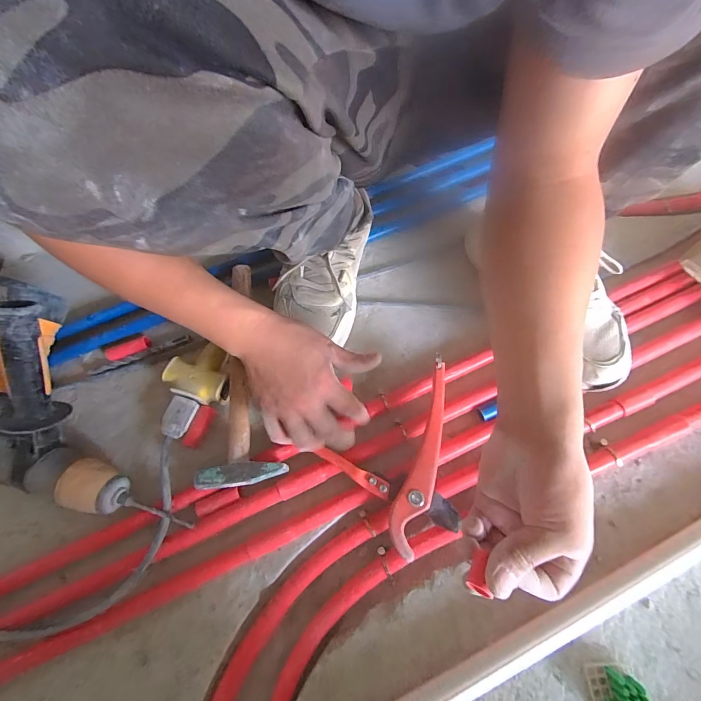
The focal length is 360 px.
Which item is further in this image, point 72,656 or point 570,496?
point 72,656

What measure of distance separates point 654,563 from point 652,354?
244 mm

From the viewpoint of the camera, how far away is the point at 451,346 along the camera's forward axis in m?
0.492

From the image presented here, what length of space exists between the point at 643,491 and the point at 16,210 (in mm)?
562

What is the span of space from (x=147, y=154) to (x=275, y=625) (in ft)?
1.443

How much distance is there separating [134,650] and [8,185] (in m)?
0.454

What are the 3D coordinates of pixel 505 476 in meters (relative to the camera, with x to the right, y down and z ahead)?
(0.123, 0.100, 0.288)

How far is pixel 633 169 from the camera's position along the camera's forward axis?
0.986 feet

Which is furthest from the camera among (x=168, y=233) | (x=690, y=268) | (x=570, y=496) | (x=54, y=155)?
(x=690, y=268)

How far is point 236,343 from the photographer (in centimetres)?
35.7

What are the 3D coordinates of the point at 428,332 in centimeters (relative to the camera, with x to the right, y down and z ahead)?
(11.0, -2.5, 51.4)

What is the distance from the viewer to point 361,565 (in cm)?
41.0

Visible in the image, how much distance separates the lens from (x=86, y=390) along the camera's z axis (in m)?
0.517

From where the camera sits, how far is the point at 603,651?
1.143 ft

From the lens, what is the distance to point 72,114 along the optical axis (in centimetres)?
11.8

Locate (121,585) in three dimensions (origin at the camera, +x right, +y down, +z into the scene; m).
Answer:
(-0.238, 0.245, 0.378)

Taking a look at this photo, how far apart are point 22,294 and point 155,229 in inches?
16.68

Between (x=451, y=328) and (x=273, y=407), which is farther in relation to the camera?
(x=451, y=328)

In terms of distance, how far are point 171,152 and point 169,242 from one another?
0.214 ft

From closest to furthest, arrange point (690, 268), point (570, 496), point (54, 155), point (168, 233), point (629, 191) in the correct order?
point (54, 155) < point (168, 233) < point (570, 496) < point (629, 191) < point (690, 268)

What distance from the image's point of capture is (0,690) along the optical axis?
1.179ft

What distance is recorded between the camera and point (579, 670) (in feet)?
1.125

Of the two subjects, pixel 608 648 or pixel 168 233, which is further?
pixel 608 648
